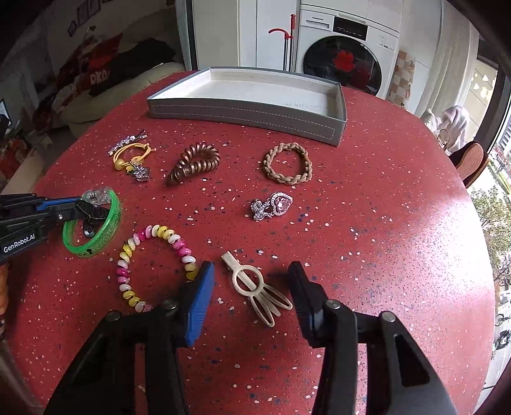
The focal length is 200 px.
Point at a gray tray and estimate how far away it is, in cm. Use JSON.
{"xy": [243, 112], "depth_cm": 21.8}
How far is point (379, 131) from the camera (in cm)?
25.1
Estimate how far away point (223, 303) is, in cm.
11.7
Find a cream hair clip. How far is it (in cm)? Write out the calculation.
Pixel: (255, 287)
Opposite edges: (242, 295), (263, 277)
Span in pixels = √((263 - 242)² + (295 - 277)²) = 28 px
True span ≈ 1.7 cm
Depth = focal length × true span / span in pixels = 200 × 1.7 / 28 = 12.1 cm
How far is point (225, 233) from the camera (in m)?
0.147
